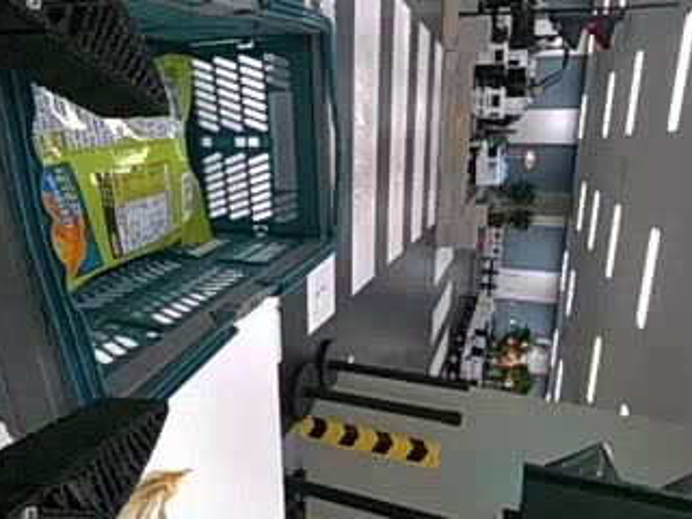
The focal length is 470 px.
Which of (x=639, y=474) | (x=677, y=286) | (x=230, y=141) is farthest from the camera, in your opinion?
(x=677, y=286)

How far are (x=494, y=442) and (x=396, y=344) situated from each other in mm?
2386

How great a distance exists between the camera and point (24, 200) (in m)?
0.159

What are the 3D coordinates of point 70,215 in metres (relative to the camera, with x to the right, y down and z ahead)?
(-0.167, -0.027, 0.282)

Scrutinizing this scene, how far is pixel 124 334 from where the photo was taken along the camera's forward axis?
281mm

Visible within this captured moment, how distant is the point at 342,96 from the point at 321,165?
2570 millimetres

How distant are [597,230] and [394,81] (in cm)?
714.5

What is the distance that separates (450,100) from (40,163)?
268.76 inches

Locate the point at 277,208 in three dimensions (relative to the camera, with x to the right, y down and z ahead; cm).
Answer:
(-6.6, -5.0, 45.8)

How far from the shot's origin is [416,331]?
5911mm

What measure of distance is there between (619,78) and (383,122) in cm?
711.9

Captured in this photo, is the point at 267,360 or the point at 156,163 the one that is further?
the point at 267,360

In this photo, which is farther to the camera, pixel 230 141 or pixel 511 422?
pixel 511 422

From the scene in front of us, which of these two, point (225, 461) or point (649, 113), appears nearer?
point (225, 461)

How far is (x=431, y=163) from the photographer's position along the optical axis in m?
5.703

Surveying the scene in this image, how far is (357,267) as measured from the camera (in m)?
3.451

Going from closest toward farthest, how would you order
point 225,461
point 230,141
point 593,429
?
point 230,141 < point 225,461 < point 593,429

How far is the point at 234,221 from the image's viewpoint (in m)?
0.479

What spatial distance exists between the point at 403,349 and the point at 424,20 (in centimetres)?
348.8

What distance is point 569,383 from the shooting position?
10020mm

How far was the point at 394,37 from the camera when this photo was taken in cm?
373.9

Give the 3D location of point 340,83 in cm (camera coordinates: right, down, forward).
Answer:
(-3.2, -105.2, 278.5)

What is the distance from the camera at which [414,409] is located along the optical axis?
7.905 feet
